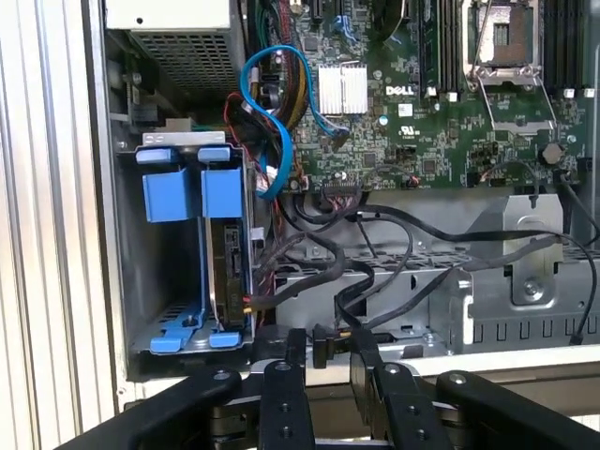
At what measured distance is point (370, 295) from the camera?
0.27 m

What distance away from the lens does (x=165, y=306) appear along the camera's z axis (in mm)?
278

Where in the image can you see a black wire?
(322, 340)

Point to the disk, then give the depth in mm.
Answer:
(228, 271), 212 mm

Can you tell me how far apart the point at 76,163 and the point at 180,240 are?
0.437 feet

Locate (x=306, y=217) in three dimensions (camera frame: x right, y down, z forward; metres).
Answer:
(0.005, -0.011, 0.341)

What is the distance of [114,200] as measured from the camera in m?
0.20

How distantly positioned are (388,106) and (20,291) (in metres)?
0.39

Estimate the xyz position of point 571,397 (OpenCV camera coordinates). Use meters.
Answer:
(0.159, 0.099, 0.215)

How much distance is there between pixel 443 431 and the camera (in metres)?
0.08

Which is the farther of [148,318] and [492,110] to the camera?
[492,110]

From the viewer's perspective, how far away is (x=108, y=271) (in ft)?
0.63

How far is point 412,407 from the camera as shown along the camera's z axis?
8.9 centimetres

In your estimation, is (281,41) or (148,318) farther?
(281,41)

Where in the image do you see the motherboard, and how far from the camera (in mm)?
[421,121], 348 mm

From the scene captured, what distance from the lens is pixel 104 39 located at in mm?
189

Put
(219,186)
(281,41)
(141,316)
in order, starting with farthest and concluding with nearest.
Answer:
(281,41), (141,316), (219,186)

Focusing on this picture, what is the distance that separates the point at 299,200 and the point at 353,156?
0.07 metres

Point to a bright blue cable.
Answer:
(284, 138)

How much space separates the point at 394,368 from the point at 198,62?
21.1cm

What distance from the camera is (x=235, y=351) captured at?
0.21 metres
